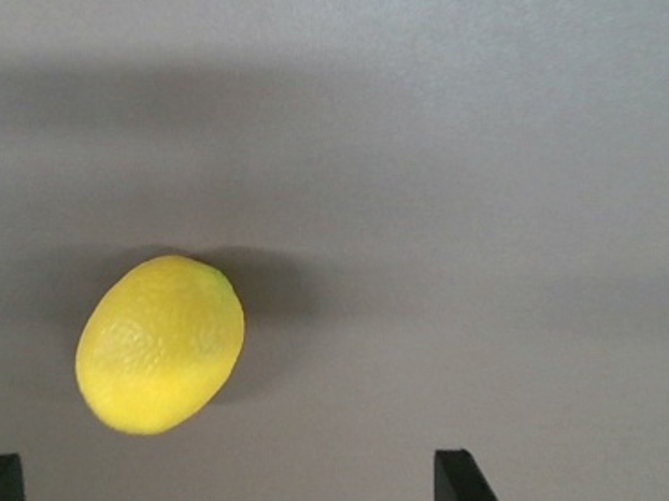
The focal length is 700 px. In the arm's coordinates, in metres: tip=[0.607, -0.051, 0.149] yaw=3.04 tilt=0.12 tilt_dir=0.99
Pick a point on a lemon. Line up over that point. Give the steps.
Lemon: pixel (161, 339)
Going straight down, the gripper lands at: (266, 273)
Offset right in the image ≈ -0.035 m
Offset up in the image ≈ -0.009 m
Image right, in the arm's axes = (cos(yaw), sin(yaw)) = (cos(3.04), sin(3.04)) = (-0.995, 0.101)
Image up, in the arm's axes = (-sin(yaw), cos(yaw)) = (-0.101, -0.995)
Move = offset right · image right + offset up · image up = -0.035 · (-0.995, 0.101) + (-0.009) · (-0.101, -0.995) = (0.036, 0.005) m
Goal = tip + move = (0.607, -0.051) + (0.036, 0.005) = (0.643, -0.046) m
Length of the move = √(0.036² + 0.005²) = 0.036 m
Lined up before moving (within 0.02 m)? 0.036 ≥ 0.02, so no
